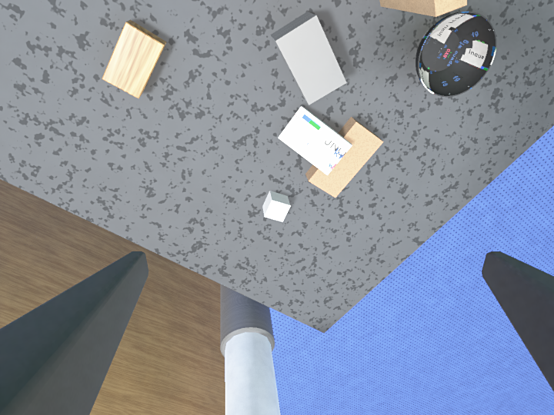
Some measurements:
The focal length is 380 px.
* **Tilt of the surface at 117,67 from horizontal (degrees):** 0
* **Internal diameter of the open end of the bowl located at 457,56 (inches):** 3.3
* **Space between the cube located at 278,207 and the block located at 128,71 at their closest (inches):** 7.5
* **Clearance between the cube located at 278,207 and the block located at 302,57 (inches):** 5.1
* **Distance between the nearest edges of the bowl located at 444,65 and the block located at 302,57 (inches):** 3.1
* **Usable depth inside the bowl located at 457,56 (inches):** 1.4
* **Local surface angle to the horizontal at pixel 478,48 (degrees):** 59
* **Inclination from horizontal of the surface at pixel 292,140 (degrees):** 19
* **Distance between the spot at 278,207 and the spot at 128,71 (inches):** 9.0
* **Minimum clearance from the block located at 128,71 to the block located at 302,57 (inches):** 4.3
